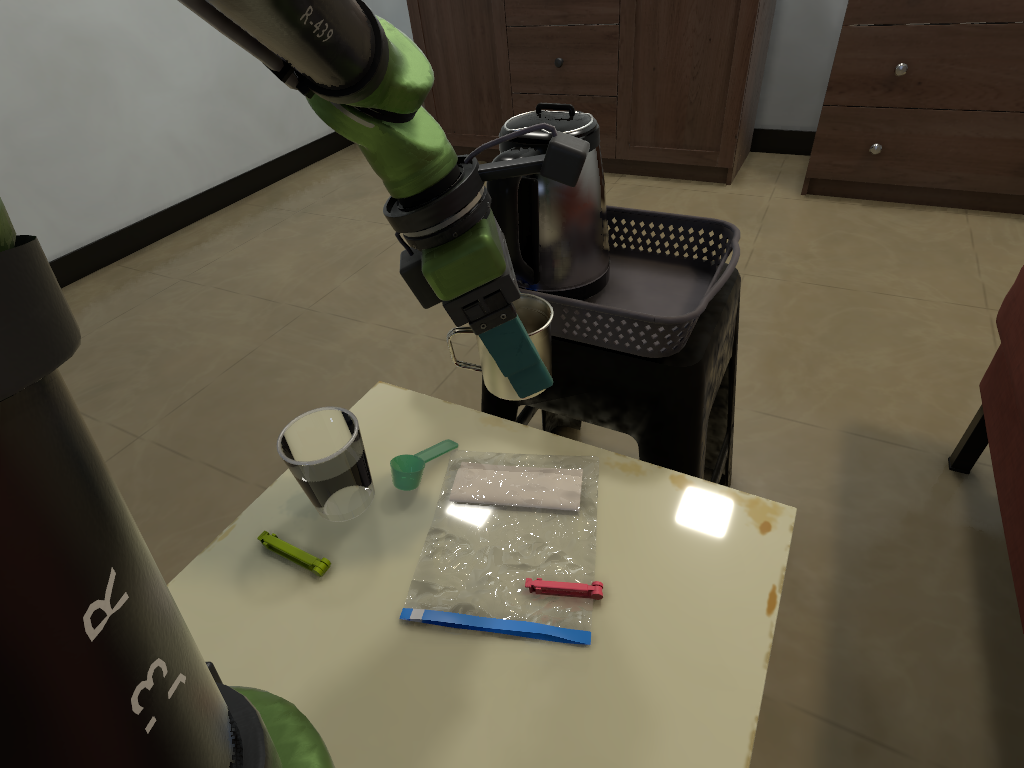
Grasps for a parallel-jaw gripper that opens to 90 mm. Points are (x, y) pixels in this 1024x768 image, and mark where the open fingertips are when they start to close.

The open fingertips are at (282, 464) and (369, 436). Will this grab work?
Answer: Yes

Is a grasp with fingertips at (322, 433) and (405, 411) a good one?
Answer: No

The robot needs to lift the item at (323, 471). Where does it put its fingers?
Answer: [[282, 474], [370, 436]]

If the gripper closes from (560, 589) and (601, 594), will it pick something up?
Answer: No

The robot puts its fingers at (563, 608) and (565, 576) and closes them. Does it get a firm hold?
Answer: Yes

